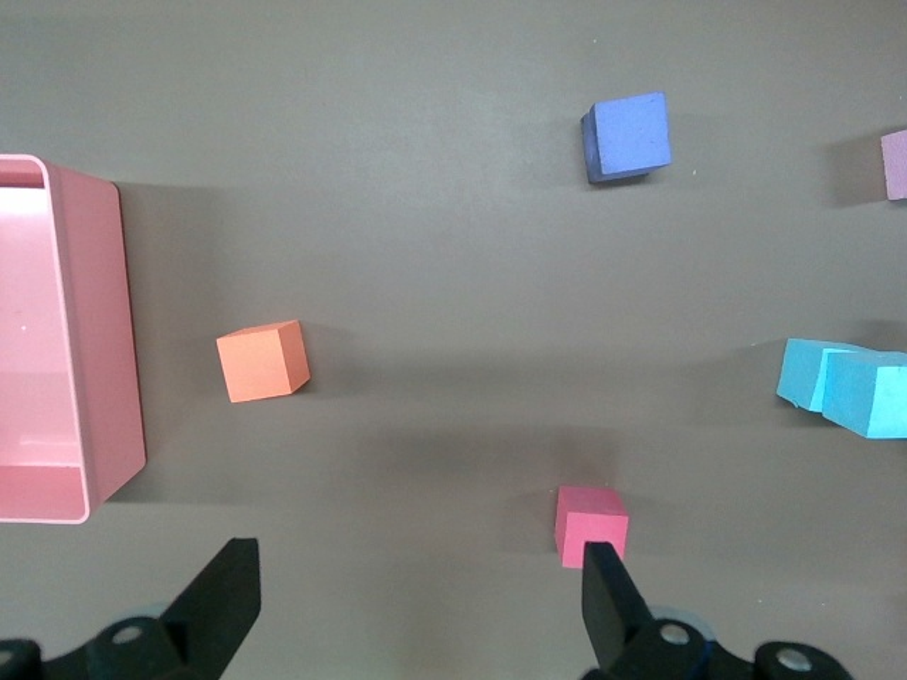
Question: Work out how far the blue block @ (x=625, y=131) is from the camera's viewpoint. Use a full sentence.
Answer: The camera is separated from the blue block @ (x=625, y=131) by 45.7 centimeters.

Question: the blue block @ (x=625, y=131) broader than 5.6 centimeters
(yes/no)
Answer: Yes

